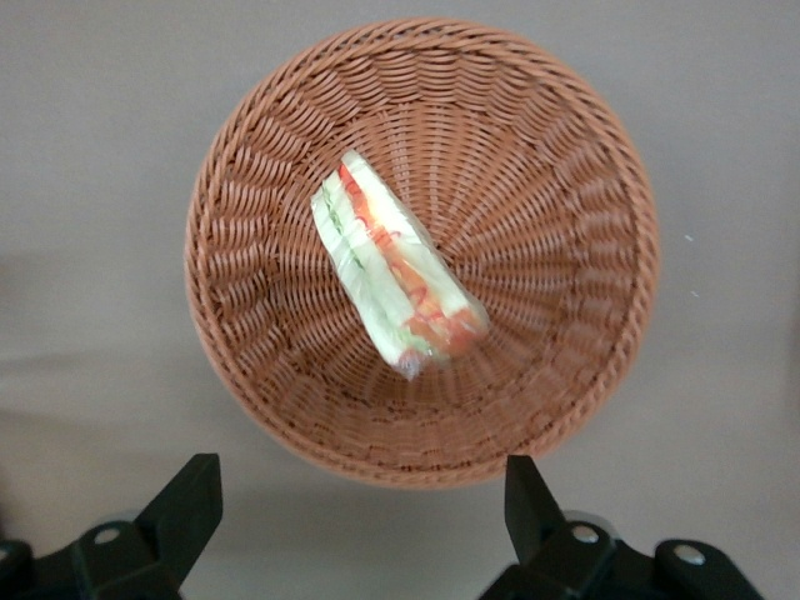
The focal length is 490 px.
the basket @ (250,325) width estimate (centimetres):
28.6
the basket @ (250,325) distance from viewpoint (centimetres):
33.1
